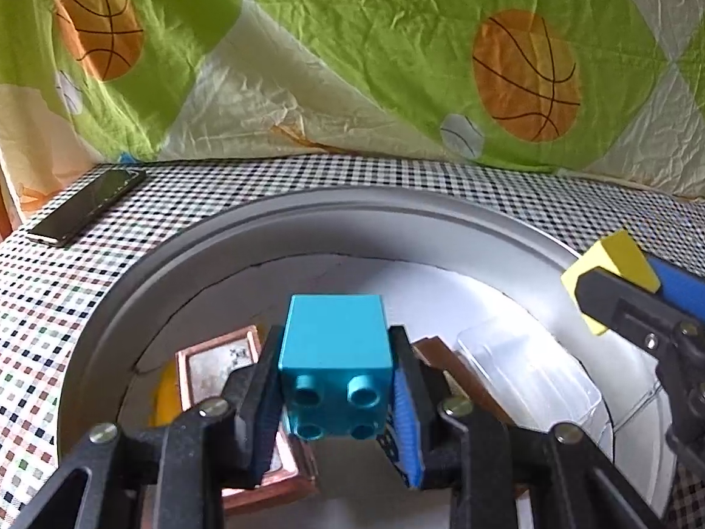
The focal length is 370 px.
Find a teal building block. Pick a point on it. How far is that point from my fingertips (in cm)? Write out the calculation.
Where the fingertips would meet: pixel (334, 340), depth: about 13.1 cm
Teal building block: pixel (334, 345), depth: about 10.5 cm
Forward = object depth - fingertip depth = 10.5 - 13.1 = -2.6 cm
Right of the fingertips: about 0.0 cm
Down from the fingertips: about -0.5 cm
Straight-line distance = sqrt(forward^2 + right^2 + down^2) = sqrt((-2.6)^2 + 0.0^2 + (-0.5)^2) = 2.6 cm
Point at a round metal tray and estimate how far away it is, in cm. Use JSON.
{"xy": [237, 248], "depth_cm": 22.8}
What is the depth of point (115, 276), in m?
0.26
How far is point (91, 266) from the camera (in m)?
0.27
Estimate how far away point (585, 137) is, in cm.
38.5
